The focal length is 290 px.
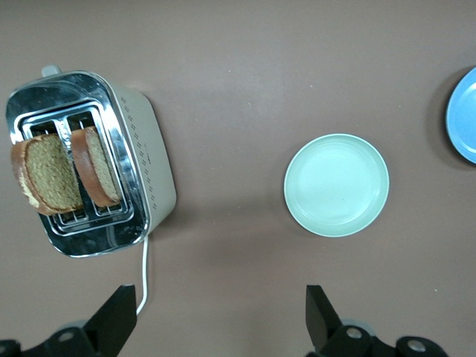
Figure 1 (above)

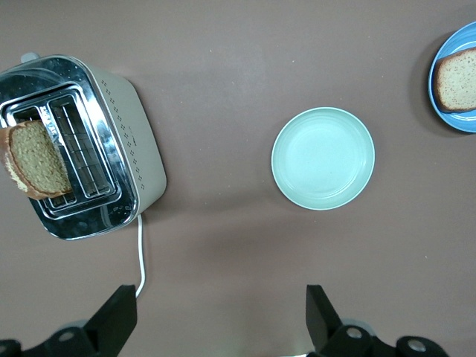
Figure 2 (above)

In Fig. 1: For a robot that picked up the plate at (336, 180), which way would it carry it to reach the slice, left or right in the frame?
left
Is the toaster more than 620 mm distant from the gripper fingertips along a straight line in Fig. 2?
no
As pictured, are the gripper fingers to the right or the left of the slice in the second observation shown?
right
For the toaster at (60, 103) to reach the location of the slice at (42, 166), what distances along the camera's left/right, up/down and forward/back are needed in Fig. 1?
left by 19 mm, down by 83 mm, back by 8 mm
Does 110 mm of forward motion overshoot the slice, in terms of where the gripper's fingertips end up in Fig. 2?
no
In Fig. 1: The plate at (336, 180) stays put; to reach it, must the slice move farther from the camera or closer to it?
farther
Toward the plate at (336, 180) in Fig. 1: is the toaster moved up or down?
down
